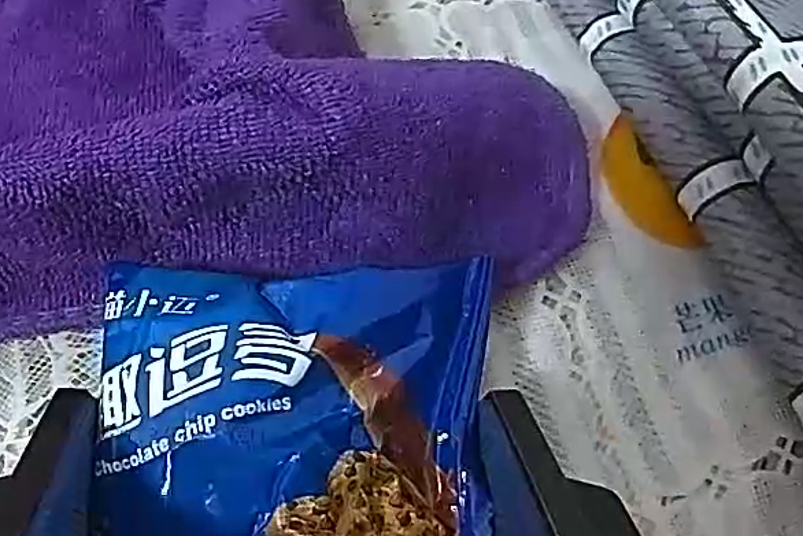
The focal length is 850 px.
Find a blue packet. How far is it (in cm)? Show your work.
Position in the image: (282, 433)
Opposite edges: (99, 443), (474, 438)
Size in pixels = √((474 − 99)² + (443 − 438)²) = 375 px
Real size ≈ 4.9 cm
Depth = focal length × real size / size in pixels = 850 × 4.9 / 375 = 11.1 cm
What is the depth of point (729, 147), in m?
0.13
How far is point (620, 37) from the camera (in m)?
0.16
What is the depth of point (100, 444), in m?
0.11
